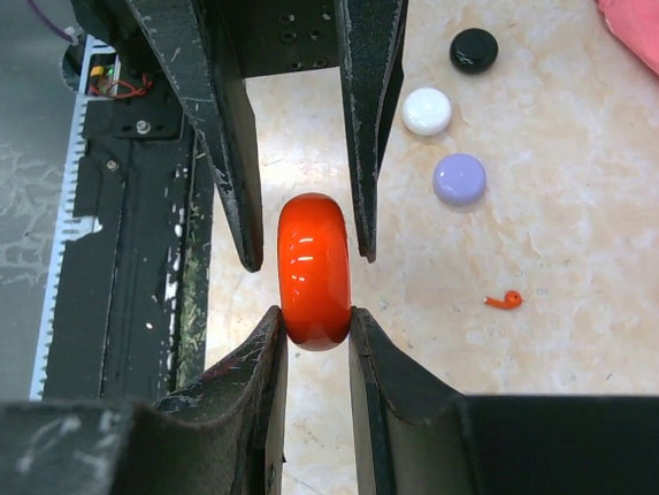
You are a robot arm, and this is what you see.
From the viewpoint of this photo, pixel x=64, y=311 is 424 millimeters away.
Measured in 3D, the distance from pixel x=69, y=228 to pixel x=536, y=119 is 481 millimeters.
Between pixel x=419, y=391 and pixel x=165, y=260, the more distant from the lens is pixel x=165, y=260.
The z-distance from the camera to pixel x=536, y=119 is 454 millimeters.
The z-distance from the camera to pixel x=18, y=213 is 453 millimeters.
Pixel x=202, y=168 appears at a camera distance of 467 millimeters.
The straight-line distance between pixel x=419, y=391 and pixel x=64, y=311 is 437 millimeters.
